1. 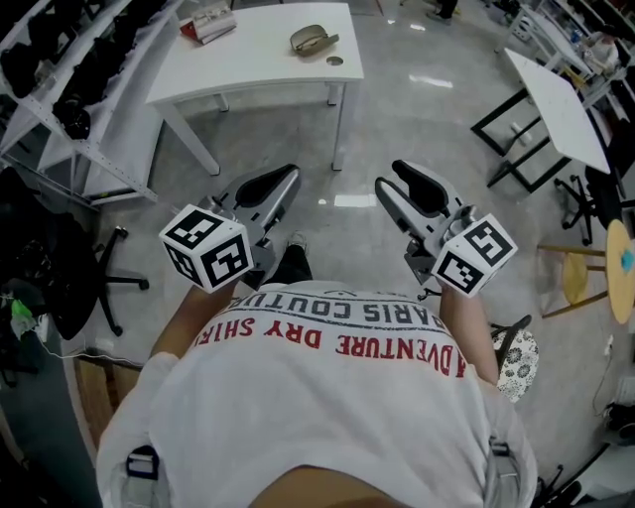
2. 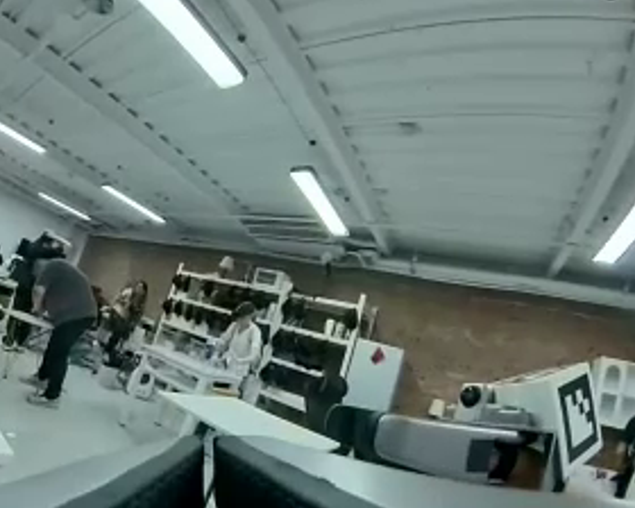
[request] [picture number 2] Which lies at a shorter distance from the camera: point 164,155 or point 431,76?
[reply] point 431,76
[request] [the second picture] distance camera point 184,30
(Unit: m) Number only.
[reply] 1.57
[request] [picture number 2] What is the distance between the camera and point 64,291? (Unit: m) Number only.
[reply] 2.16
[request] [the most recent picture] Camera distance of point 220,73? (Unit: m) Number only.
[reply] 1.87
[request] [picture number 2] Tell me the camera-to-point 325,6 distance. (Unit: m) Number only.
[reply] 1.76
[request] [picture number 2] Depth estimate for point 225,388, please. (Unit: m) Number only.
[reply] 2.86
